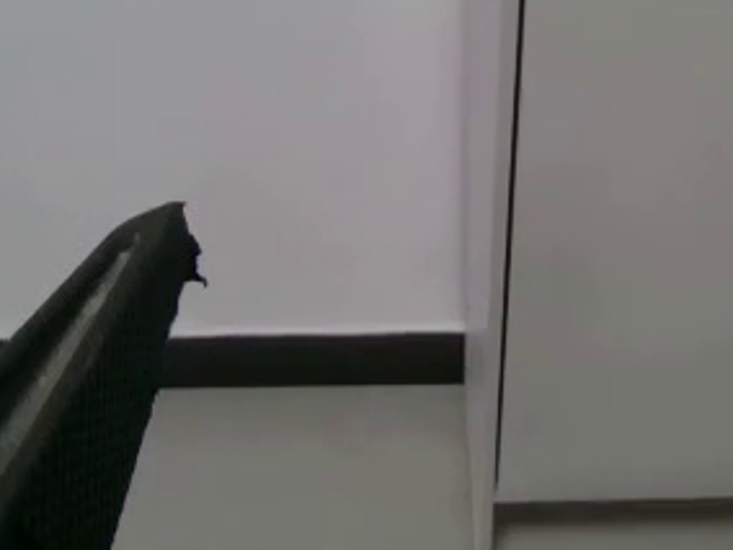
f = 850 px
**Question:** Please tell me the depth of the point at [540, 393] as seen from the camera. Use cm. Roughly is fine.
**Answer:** Depth: 61 cm.

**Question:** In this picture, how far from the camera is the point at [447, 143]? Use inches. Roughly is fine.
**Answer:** Its depth is about 32 in.

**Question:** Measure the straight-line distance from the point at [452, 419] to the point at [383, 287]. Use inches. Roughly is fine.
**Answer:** 7 in or so.

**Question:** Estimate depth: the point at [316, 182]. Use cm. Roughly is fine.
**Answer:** Maybe 84 cm.

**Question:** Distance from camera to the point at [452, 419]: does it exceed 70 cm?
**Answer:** Yes.

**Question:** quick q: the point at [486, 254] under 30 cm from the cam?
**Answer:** No.

